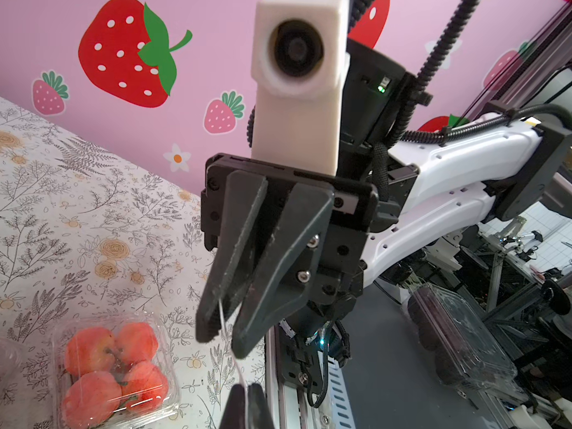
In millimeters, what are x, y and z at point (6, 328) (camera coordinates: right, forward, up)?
(-261, 218, -99)

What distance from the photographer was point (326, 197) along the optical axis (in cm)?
13.1

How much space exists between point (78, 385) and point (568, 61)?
0.806m

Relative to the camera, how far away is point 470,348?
514mm

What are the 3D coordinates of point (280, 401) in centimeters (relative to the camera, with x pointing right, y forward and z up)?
(-0.8, 32.4, -21.4)

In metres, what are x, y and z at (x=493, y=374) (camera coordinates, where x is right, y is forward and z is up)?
(0.357, 0.515, -0.262)

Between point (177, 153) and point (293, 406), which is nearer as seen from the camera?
point (293, 406)

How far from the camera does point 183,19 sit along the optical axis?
1.608 feet

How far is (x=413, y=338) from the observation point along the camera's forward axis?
604mm

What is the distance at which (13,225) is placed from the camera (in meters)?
0.296

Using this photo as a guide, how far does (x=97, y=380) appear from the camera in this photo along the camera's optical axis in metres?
0.198

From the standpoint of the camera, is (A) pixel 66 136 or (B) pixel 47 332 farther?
(A) pixel 66 136

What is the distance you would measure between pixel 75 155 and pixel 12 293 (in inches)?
11.88

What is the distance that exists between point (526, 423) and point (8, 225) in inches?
35.93

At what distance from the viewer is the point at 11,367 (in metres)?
0.189

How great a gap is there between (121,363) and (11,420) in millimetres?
84

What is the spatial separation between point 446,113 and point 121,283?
2.118ft

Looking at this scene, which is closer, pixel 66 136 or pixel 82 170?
pixel 82 170

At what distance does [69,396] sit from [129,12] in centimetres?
56.1

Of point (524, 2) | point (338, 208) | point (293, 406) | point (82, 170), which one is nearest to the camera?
point (338, 208)

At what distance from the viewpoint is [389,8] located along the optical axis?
0.512 meters

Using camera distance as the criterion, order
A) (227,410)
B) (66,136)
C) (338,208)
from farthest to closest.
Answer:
(66,136) > (338,208) > (227,410)

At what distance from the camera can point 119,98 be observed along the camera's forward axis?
0.535m
